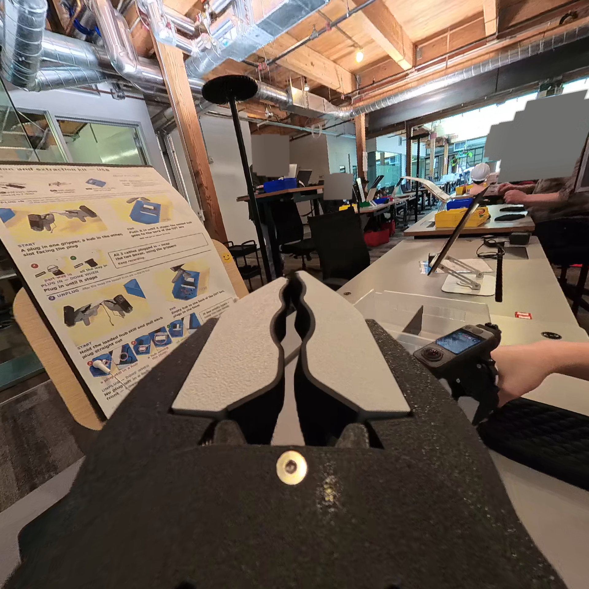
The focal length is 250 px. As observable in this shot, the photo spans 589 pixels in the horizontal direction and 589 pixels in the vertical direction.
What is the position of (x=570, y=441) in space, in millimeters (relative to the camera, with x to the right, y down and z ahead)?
(390, 208, 349)

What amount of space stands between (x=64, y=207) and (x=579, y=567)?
782mm

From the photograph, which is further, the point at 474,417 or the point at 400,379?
the point at 474,417

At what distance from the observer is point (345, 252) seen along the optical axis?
171.5 centimetres

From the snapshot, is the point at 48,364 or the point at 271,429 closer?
the point at 48,364

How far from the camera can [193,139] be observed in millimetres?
2727

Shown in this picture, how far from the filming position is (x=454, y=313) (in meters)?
0.626

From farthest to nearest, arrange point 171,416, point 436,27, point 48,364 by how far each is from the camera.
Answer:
point 436,27 > point 48,364 > point 171,416

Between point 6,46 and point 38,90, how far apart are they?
46.8 centimetres

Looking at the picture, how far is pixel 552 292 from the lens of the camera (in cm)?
84.7

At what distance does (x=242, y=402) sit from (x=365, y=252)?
187.0cm

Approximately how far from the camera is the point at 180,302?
44.9cm

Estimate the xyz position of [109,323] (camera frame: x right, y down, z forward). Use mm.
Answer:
(-278, 43, 370)

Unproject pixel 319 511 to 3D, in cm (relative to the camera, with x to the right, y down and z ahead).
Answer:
(0.4, 3.8, 4.4)

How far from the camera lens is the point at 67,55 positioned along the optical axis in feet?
7.618

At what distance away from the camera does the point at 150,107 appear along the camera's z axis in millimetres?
3709

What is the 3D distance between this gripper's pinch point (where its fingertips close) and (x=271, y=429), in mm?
389

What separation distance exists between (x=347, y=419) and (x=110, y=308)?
0.428 metres

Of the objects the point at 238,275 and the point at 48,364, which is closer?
the point at 48,364

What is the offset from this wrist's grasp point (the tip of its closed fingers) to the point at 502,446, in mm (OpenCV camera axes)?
(305, 231, 218)

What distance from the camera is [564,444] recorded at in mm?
347

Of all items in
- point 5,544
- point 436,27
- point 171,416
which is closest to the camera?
point 171,416

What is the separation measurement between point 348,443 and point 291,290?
0.074m

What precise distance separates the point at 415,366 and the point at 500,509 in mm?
35

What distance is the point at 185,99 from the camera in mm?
2620

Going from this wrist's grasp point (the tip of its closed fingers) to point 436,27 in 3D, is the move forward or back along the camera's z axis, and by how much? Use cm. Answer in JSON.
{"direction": "forward", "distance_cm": 406.5}

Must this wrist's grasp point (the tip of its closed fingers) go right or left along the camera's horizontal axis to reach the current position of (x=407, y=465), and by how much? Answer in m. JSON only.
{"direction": "right", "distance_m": 0.024}
